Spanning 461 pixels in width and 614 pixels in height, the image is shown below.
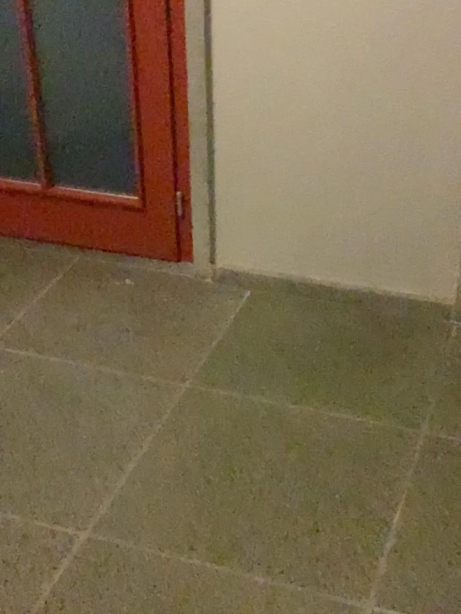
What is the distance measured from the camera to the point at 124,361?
3.21 meters

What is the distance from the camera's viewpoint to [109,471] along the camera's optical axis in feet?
9.09

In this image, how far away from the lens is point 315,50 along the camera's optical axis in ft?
10.3

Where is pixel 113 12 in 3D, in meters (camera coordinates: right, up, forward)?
(-0.38, 0.96, 3.32)

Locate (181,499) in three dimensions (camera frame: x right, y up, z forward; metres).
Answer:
(-0.13, -0.50, 2.67)

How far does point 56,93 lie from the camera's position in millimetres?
3600

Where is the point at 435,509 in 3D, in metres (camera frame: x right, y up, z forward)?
(0.52, -0.52, 2.61)

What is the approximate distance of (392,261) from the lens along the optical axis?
3.41 metres

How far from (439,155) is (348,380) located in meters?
0.76

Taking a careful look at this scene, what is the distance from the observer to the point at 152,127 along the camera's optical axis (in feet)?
11.4

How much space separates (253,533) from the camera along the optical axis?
2553 mm

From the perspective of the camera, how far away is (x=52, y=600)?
93.6 inches

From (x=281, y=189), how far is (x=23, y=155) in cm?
108

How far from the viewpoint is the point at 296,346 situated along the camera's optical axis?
3.25 metres
